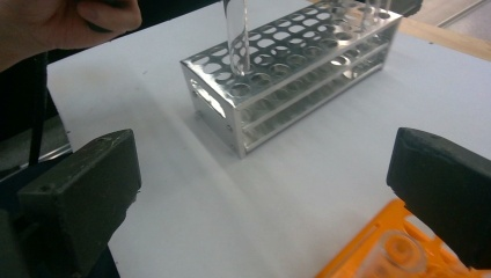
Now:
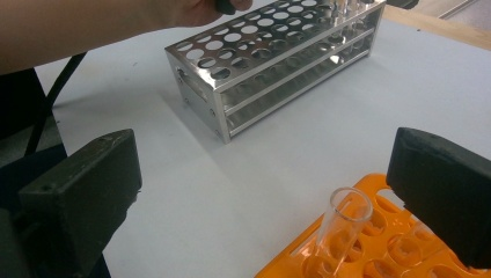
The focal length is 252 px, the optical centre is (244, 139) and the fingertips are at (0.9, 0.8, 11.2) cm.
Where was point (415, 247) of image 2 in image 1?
out of view
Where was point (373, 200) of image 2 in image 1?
[401, 228]
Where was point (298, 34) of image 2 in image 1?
[314, 48]
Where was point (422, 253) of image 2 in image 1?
out of view
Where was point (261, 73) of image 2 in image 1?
[279, 89]
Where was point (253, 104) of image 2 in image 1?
[269, 120]
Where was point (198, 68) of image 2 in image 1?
[216, 84]
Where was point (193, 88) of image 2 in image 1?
[209, 102]
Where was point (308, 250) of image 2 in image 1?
out of view
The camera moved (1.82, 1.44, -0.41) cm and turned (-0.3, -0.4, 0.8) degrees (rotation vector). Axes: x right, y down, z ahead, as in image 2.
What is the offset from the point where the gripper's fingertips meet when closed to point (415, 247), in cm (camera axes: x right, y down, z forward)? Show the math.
In image 1: out of view, so can't triangulate
Depth by eye: about 14.0 cm
Right of the camera = (x - centre x) * depth / focal length = (415 - 244) * 14.0 / 252 = 9.5 cm
Down from the camera = (y - centre y) * depth / focal length = (247 - 139) * 14.0 / 252 = 6.0 cm
Offset = (right, down, depth) - fingertips = (9.5, 6.0, 14.0) - (0.9, 0.8, 11.2) = (8.6, 5.2, 2.8) cm
Would the fingertips close on that exact spot? no
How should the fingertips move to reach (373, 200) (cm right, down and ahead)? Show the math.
In image 1: (401, 228)
Lens distortion: small
Without the rotation = (401, 228) rotated by (0.3, 0.4, -0.8) degrees = (404, 225)
Parallax in x = 404 - 373 = 31 px
Pixels from centre = 404 - 244 = 160 px
Depth = (focal length * move right - pixels from centre * move ahead) / parallax = (252 * 1.82 - 160 * (-0.41)) / 31 = (458.64 - (-65.6)) / 31 = 524.24 / 31 = 16.9 cm
Right of the camera = (x - centre x) * depth / focal length = (373 - 244) * 16.9 / 252 = 8.7 cm
Down from the camera = (y - centre y) * depth / focal length = (200 - 139) * 16.9 / 252 = 4.1 cm
Offset = (right, down, depth) - fingertips = (8.7, 4.1, 16.9) - (0.9, 0.8, 11.2) = (7.8, 3.3, 5.7) cm
Would the fingertips close on that exact spot? no
